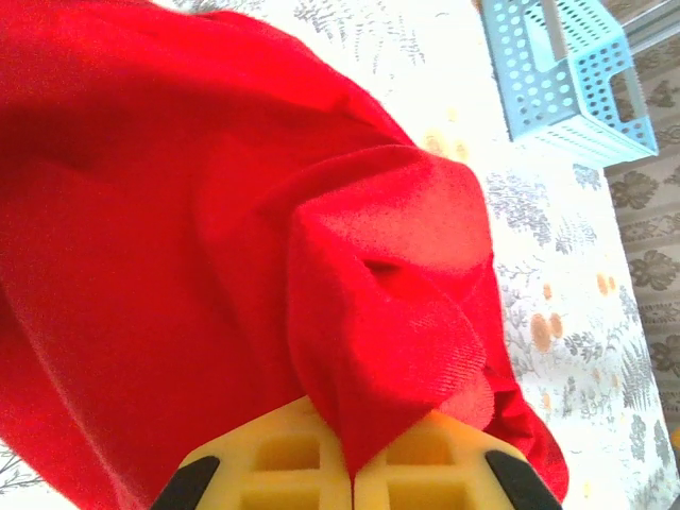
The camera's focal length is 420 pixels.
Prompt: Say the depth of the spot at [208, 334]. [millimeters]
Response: 162 mm

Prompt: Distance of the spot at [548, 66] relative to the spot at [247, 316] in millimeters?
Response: 449 mm

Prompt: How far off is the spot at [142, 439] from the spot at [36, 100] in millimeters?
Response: 130 mm

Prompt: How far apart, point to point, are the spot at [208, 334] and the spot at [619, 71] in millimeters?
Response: 732 mm

